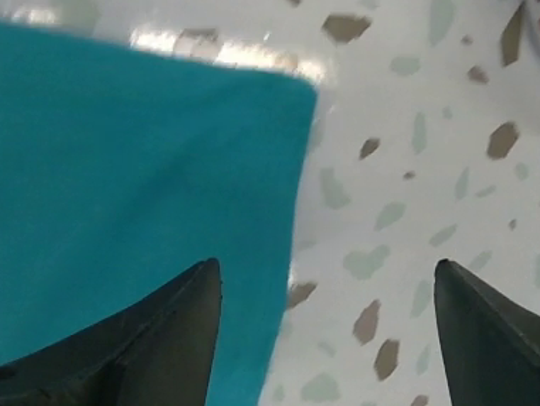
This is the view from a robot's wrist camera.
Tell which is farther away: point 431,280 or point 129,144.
point 431,280
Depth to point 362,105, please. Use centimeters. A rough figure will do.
22
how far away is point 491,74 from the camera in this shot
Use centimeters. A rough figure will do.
23
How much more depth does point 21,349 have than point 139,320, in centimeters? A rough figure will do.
10
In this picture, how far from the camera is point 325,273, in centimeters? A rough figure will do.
23
